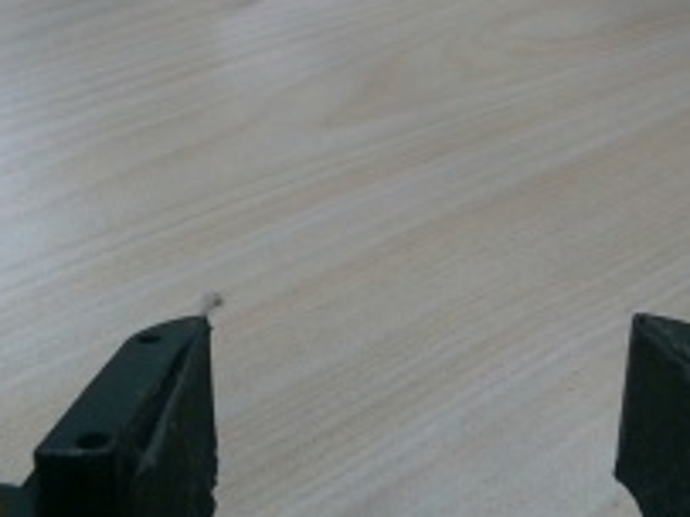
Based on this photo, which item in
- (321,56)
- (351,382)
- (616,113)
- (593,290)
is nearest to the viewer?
(351,382)

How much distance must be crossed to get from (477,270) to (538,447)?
5.3 cm

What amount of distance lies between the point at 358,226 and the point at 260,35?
0.117 metres

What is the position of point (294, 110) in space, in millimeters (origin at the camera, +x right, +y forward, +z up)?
(-16, 238, 46)

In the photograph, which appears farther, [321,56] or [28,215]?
[321,56]

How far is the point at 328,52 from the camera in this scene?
10.62 inches

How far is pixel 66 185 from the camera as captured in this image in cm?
20.2

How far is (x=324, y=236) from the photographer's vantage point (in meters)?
0.191

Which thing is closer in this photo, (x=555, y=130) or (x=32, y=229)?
(x=32, y=229)

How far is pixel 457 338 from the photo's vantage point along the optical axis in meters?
0.165

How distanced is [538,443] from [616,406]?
0.021 meters

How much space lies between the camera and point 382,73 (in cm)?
26.1

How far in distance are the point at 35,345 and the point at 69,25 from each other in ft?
0.528

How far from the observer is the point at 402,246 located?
0.619ft

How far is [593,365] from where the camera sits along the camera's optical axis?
16.0cm

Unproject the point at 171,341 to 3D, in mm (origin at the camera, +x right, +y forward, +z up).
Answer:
(-21, 89, -10)

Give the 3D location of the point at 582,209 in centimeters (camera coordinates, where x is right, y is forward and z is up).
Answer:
(6.6, 20.5, 1.3)

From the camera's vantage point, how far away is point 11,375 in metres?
0.151

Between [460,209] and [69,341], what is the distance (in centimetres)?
10.5

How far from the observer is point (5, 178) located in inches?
8.02

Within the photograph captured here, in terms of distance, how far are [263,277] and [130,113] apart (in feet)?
0.284

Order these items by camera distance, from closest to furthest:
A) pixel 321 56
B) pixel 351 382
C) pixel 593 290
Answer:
pixel 351 382 < pixel 593 290 < pixel 321 56

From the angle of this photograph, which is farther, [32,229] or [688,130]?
[688,130]
